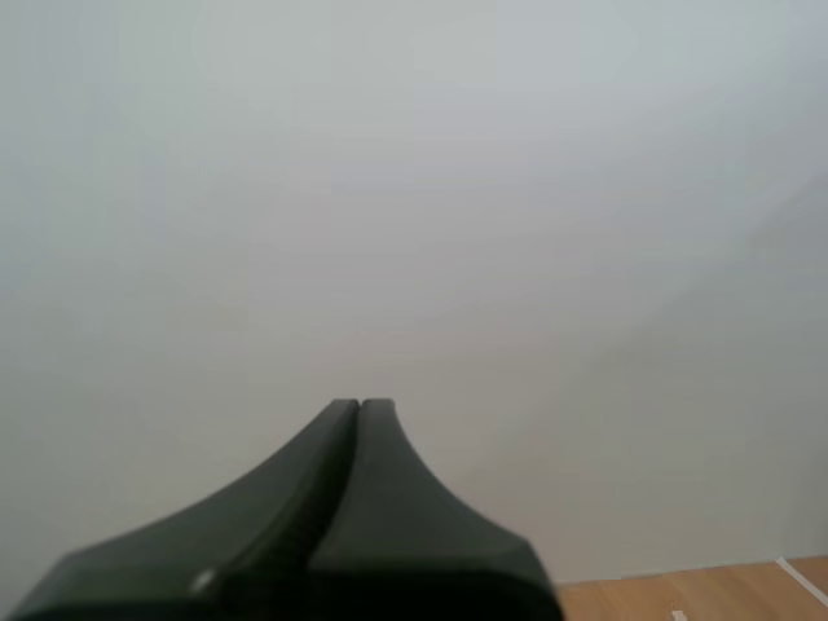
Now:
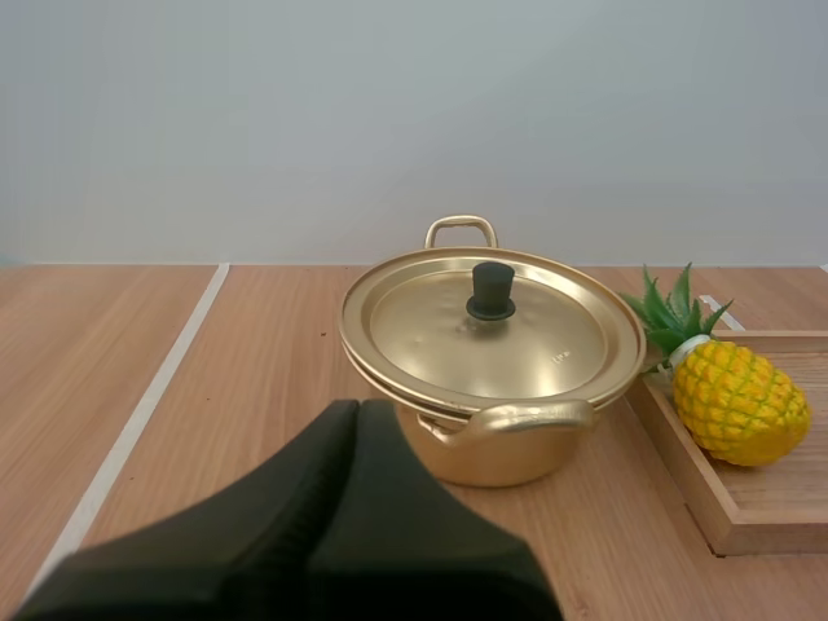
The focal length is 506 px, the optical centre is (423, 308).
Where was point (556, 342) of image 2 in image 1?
out of view
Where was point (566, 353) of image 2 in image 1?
out of view
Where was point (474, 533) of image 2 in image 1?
on the gripper
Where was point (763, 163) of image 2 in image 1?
[690, 493]
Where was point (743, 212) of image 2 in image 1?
[687, 531]
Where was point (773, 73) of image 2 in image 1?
[672, 434]
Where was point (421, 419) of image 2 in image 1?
out of view
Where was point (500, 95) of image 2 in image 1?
[473, 474]
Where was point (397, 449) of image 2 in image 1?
on the gripper
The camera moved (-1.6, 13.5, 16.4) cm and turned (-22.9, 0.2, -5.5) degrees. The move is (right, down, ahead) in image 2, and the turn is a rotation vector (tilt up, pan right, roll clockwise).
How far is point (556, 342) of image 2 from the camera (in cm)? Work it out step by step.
In image 1: out of view, so can't triangulate
Estimated depth ≈ 27.1 cm
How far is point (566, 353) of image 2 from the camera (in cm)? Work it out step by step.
In image 1: out of view, so can't triangulate
Estimated depth ≈ 26.4 cm
